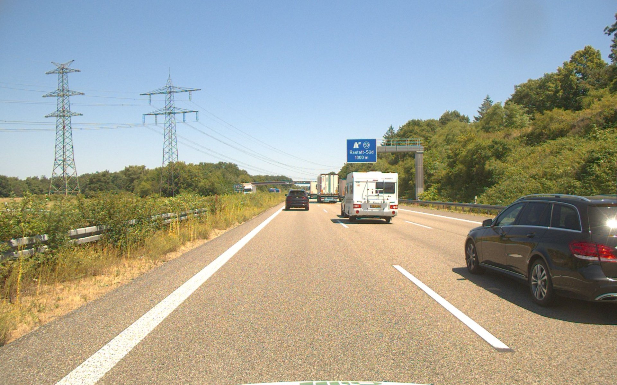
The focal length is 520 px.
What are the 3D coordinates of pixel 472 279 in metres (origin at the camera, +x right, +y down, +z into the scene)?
(2.79, 1.52, 9.11)

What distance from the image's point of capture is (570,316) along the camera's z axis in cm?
646

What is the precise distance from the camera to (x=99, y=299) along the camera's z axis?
7.13 m

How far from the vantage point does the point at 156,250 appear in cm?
1215

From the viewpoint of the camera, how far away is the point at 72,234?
9779 mm

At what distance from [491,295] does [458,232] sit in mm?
12830

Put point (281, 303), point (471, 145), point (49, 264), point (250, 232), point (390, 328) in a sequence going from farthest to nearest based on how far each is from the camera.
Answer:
point (471, 145) > point (250, 232) > point (49, 264) > point (281, 303) > point (390, 328)

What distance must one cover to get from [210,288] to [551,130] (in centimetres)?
4802

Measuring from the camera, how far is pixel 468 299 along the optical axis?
745 centimetres

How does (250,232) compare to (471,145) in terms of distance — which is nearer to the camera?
(250,232)

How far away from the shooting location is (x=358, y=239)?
1674cm

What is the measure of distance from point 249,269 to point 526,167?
39619mm

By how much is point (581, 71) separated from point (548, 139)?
117ft

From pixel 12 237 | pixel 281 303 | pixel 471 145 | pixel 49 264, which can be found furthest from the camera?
pixel 471 145

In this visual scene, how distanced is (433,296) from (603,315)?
240 centimetres

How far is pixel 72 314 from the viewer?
6391 millimetres

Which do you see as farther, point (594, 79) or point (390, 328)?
point (594, 79)

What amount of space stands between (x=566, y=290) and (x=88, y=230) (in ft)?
28.6

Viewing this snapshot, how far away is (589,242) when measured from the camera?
6.19m

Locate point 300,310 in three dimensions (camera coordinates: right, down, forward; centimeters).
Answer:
(-16, 149, 672)

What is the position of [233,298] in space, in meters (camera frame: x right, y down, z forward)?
(-1.14, 1.48, 7.38)

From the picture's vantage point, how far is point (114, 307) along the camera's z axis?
679 cm

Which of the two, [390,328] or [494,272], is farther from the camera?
[494,272]
